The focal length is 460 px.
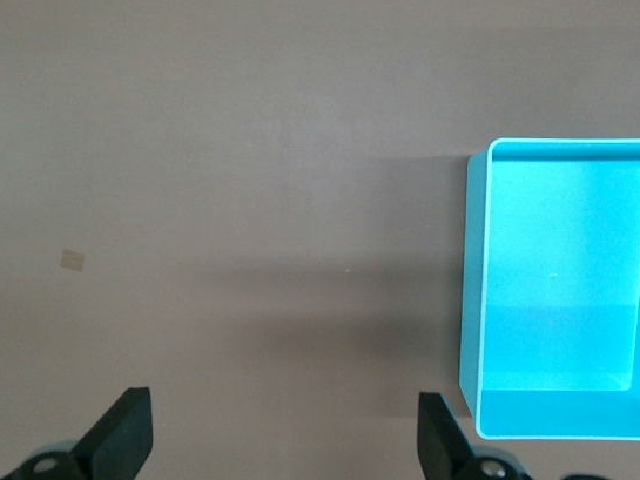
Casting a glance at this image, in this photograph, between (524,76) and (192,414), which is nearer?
(524,76)

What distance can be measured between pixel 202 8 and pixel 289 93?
0.473 ft

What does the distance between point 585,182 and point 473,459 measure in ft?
1.750

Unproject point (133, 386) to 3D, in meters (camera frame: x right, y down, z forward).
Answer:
(-0.244, 0.192, 0.590)

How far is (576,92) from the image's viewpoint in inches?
21.13

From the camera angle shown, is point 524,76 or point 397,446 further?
point 397,446

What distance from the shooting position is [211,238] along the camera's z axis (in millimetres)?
567

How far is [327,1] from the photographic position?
0.534 m

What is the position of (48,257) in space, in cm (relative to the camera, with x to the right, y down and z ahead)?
(-34.7, 2.3, 57.6)

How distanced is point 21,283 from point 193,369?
247 millimetres

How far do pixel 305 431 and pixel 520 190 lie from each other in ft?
1.335

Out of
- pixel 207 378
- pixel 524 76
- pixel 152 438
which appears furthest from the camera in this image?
pixel 207 378

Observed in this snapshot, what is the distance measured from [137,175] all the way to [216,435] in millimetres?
351

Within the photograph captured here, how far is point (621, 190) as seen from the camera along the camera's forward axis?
1.790ft

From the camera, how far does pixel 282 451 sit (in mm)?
594

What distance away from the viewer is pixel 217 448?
1.956ft

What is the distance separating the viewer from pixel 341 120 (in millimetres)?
548

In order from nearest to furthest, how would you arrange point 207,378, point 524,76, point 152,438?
point 152,438 → point 524,76 → point 207,378

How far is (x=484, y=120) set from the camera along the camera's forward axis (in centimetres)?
54.3

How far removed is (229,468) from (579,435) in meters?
0.422

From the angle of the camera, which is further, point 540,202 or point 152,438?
point 540,202

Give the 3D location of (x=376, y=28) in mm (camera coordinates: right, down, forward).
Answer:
(67, -251, 536)

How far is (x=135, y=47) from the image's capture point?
546mm
